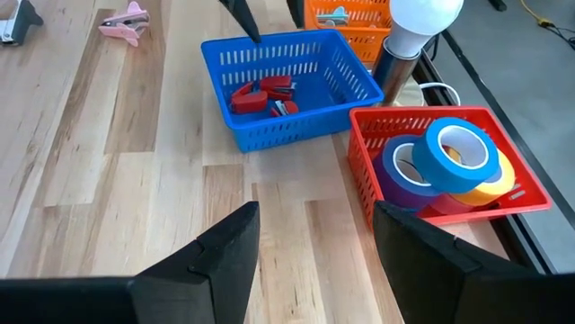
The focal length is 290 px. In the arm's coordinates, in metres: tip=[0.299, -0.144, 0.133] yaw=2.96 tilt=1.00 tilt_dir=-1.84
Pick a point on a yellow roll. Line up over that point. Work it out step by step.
Yellow roll: at (496, 187)
Spot straight below the gripper: (279, 294)
Offset right in the image ≈ 0.177 m
Offset up in the image ≈ 0.079 m
Image right, in the arm's axes = (cos(yaw), sin(yaw)) = (cos(2.96), sin(2.96)) = (-0.984, 0.181)
Image up, in the arm's axes = (-sin(yaw), cos(yaw)) = (-0.181, -0.984)
Move = offset right × image right + offset up × image up = 0.177 × (-0.984, 0.181) + 0.079 × (-0.181, -0.984) = (-0.188, -0.046) m
Target = tip + move = (0.299, -0.144) + (-0.188, -0.046) = (0.111, -0.190) m
Length of the move = √((-0.188)² + (-0.046)²) = 0.194 m
Lined up to begin with (within 0.02 m)? 0.194 ≥ 0.02, so no
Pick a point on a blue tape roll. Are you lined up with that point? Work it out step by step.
Blue tape roll: at (454, 178)
Spot straight below the gripper: (279, 294)
Offset right in the image ≈ 0.123 m
Offset up in the image ≈ 0.070 m
Image right, in the arm's axes = (cos(yaw), sin(yaw)) = (cos(2.96), sin(2.96)) = (-0.984, 0.181)
Image up, in the arm's axes = (-sin(yaw), cos(yaw)) = (-0.181, -0.984)
Move = offset right × image right + offset up × image up = 0.123 × (-0.984, 0.181) + 0.070 × (-0.181, -0.984) = (-0.134, -0.047) m
Target = tip + move = (0.299, -0.144) + (-0.134, -0.047) = (0.165, -0.191) m
Length of the move = √((-0.134)² + (-0.047)²) = 0.142 m
Lined up (within 0.02 m)? 0.142 ≥ 0.02, so no
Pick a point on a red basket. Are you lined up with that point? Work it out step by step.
Red basket: at (378, 122)
Spot straight below the gripper: (279, 294)
Offset right in the image ≈ 0.085 m
Offset up in the image ≈ 0.146 m
Image right, in the arm's axes = (cos(yaw), sin(yaw)) = (cos(2.96), sin(2.96)) = (-0.984, 0.181)
Image up, in the arm's axes = (-sin(yaw), cos(yaw)) = (-0.181, -0.984)
Move = offset right × image right + offset up × image up = 0.085 × (-0.984, 0.181) + 0.146 × (-0.181, -0.984) = (-0.110, -0.128) m
Target = tip + move = (0.299, -0.144) + (-0.110, -0.128) = (0.189, -0.272) m
Length of the move = √((-0.110)² + (-0.128)²) = 0.169 m
Lined up (within 0.02 m)? 0.169 ≥ 0.02, so no
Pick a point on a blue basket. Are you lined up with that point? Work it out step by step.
Blue basket: at (310, 55)
Spot straight below the gripper: (279, 294)
Offset right in the image ≈ 0.023 m
Offset up in the image ≈ 0.251 m
Image right, in the arm's axes = (cos(yaw), sin(yaw)) = (cos(2.96), sin(2.96)) = (-0.984, 0.181)
Image up, in the arm's axes = (-sin(yaw), cos(yaw)) = (-0.181, -0.984)
Move = offset right × image right + offset up × image up = 0.023 × (-0.984, 0.181) + 0.251 × (-0.181, -0.984) = (-0.068, -0.243) m
Target = tip + move = (0.299, -0.144) + (-0.068, -0.243) = (0.231, -0.387) m
Length of the move = √((-0.068)² + (-0.243)²) = 0.252 m
Lined up (within 0.02 m)? 0.252 ≥ 0.02, so no
